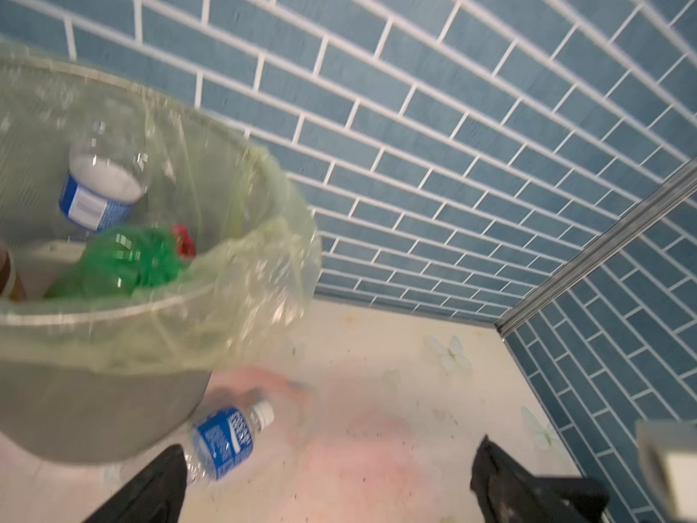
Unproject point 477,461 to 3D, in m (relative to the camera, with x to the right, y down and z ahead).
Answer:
(0.040, 0.058, 0.089)

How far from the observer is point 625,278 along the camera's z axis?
0.664 meters

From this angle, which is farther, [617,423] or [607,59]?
[617,423]

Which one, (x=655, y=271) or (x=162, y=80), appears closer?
(x=162, y=80)

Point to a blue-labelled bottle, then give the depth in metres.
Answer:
(98, 194), 0.271 metres

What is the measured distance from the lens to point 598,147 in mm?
535

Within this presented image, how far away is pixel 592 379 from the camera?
2.209 ft

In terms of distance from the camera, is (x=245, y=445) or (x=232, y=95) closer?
(x=245, y=445)

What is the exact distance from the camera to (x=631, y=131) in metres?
0.529

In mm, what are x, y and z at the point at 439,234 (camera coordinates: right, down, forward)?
(176, -45, 598)

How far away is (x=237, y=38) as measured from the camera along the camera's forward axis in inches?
13.28

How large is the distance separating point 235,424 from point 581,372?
766mm

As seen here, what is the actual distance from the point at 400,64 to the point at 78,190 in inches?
14.91

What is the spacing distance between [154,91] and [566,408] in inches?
37.26

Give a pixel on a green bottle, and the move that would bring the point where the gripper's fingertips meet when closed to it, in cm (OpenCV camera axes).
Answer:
[125,263], offset (-12.6, -5.7, 7.7)

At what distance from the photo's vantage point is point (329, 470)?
384mm

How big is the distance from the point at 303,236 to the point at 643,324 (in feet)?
2.460

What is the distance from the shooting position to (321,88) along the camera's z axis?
1.272 feet

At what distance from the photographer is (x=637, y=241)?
663 mm
